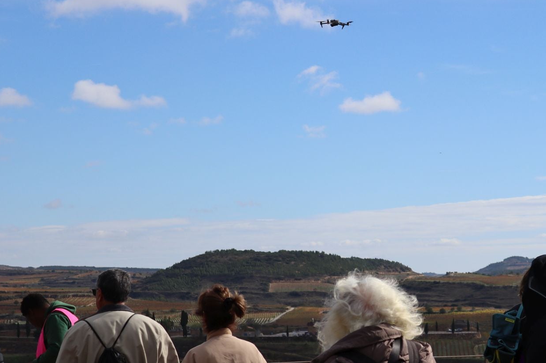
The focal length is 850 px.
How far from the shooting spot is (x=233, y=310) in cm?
445

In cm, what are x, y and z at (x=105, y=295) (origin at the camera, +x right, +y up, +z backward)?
(-89, -61, -451)

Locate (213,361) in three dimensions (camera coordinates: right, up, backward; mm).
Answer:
(-301, -914, -4274)

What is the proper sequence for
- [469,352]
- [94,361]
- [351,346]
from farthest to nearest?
[469,352] → [94,361] → [351,346]

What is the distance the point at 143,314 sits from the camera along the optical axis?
4.81 meters

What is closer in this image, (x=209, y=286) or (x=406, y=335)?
(x=406, y=335)

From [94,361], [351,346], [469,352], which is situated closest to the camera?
[351,346]

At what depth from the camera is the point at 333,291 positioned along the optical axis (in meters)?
3.22

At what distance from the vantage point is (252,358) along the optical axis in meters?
4.40

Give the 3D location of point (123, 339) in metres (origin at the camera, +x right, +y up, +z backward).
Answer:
(-0.77, -0.82, -4.36)

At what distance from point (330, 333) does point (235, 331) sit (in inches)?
61.4

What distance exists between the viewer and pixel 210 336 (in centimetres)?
442

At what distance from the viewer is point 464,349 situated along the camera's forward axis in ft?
215

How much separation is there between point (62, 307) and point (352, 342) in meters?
3.39

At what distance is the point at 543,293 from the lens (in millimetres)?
3753

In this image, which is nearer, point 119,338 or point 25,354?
point 119,338

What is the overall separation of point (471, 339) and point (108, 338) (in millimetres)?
70782

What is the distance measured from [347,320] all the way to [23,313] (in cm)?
364

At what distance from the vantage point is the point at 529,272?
3.90 metres

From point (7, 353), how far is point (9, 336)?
6565 mm

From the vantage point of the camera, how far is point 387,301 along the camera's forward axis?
3079 mm

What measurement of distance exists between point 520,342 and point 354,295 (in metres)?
1.38
